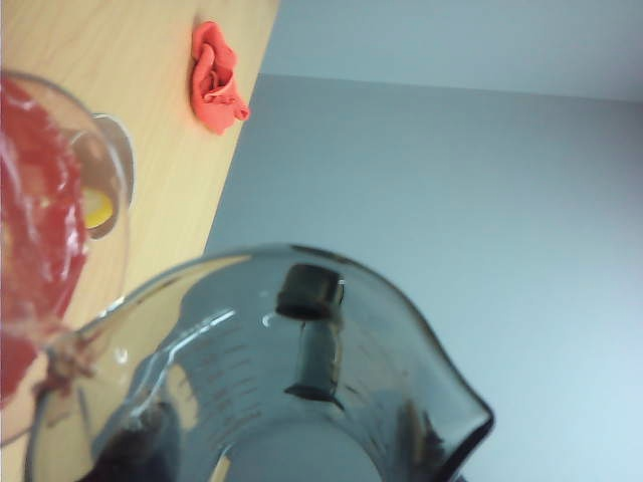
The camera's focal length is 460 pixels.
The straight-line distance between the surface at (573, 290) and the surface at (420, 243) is 1.7ft.
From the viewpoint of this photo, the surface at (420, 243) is 5.6ft away.
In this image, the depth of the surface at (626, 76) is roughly 6.1ft.
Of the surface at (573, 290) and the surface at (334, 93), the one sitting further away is the surface at (334, 93).
